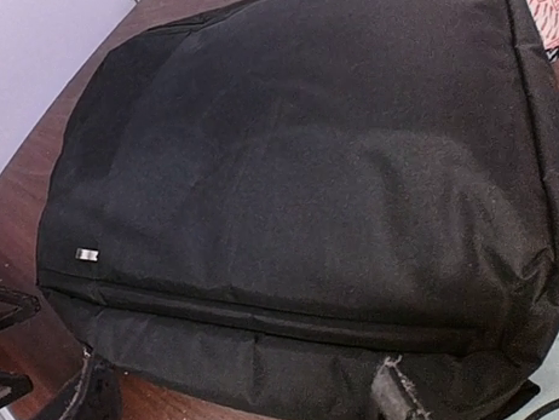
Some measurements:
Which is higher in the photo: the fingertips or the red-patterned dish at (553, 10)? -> the red-patterned dish at (553, 10)
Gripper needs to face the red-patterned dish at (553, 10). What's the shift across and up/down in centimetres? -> 29.3 centimeters right and 10.3 centimeters up
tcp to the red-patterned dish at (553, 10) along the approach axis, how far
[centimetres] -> 25.6 centimeters
